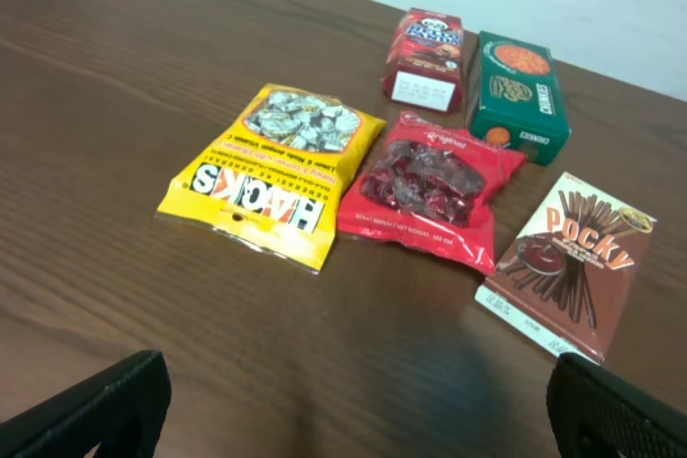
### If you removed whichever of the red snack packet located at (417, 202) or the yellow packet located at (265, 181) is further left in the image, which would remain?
The red snack packet.

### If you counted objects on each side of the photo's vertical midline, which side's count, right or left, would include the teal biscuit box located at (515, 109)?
Right.

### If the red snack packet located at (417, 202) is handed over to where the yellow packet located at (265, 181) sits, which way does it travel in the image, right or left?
Left.

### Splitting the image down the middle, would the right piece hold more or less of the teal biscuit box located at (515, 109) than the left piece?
More.

